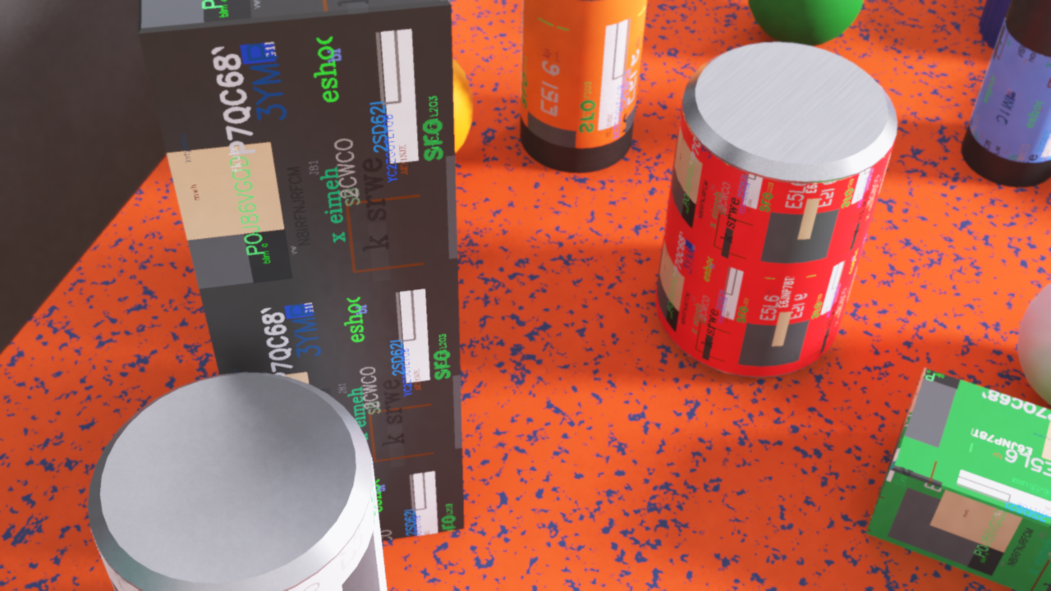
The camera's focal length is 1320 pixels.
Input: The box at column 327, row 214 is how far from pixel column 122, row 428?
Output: 8.2 cm
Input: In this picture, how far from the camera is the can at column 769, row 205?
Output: 44.2 cm
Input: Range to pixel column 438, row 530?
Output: 46.0 cm
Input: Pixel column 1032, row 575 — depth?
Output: 44.2 cm
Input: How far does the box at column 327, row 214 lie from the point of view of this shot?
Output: 34.2 cm
